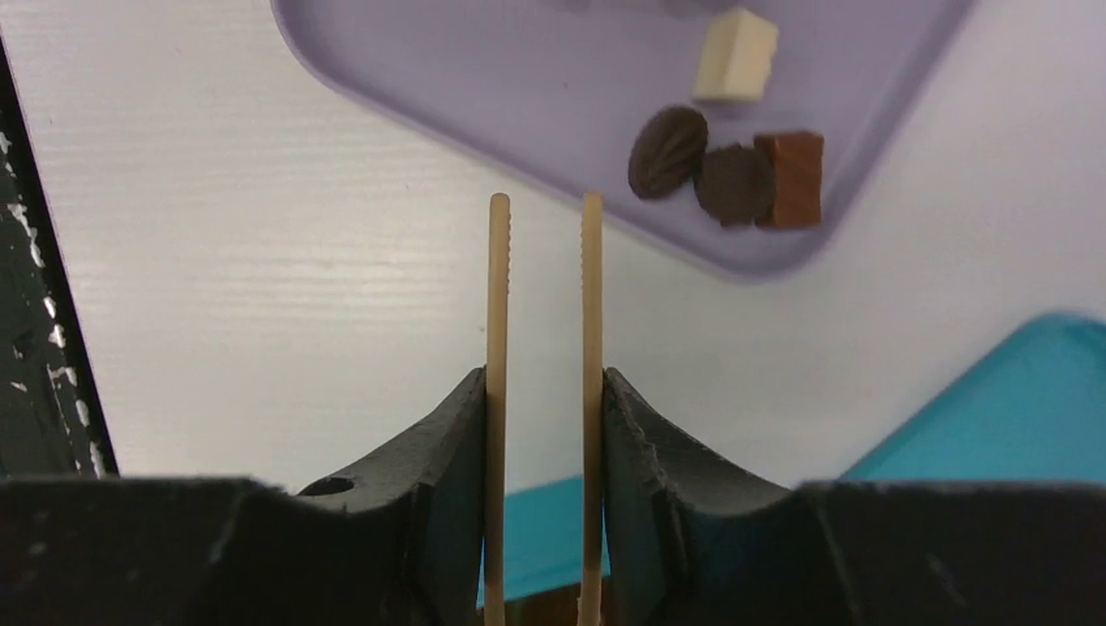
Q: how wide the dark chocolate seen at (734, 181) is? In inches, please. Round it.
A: approx. 1 inch
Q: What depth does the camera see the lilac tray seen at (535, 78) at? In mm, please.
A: approx. 203 millimeters
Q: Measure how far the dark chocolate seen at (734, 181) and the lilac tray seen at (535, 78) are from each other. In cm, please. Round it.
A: approx. 8 centimeters
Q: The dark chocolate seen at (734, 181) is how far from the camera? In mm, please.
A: approx. 199 millimeters
